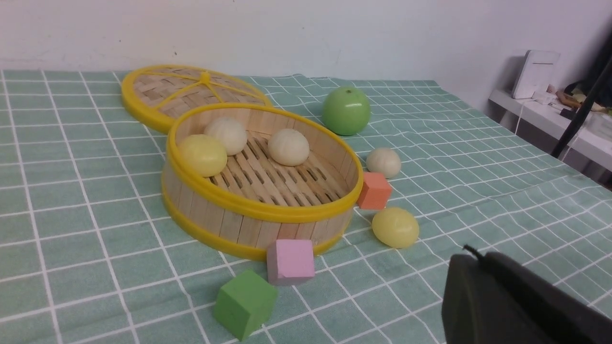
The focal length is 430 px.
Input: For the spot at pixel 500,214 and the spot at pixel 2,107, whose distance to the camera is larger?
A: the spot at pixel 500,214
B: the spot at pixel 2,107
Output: A: the spot at pixel 500,214
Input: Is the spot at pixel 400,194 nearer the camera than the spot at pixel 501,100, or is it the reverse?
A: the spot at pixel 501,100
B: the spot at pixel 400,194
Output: B: the spot at pixel 400,194
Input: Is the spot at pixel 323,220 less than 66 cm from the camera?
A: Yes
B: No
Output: A: Yes
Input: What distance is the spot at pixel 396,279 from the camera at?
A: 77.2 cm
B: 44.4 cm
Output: B: 44.4 cm
